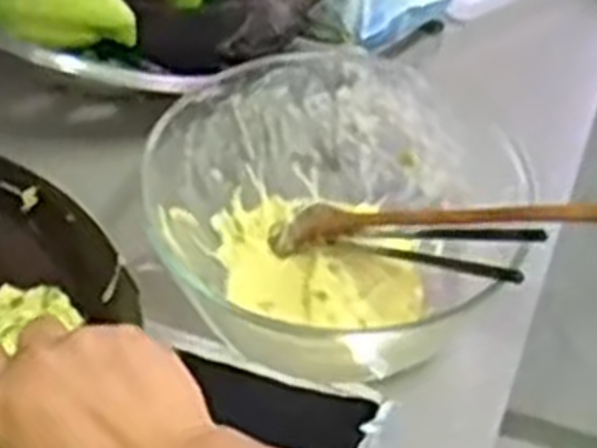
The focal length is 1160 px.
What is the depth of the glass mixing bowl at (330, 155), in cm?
83.5
